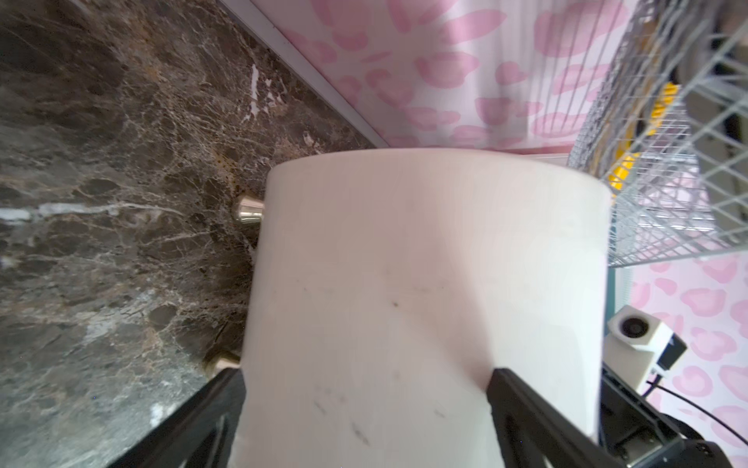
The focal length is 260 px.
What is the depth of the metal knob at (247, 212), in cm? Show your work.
Real span ≈ 2.5 cm
Opposite edges: (244, 224), (252, 195)
Span in pixels = √((252 − 244)² + (224 − 195)²) = 30 px
Depth = focal length × real span / span in pixels = 260 × 2.5 / 30 = 21.7 cm
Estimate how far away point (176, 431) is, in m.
0.064
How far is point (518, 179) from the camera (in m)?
0.098
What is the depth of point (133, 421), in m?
0.175
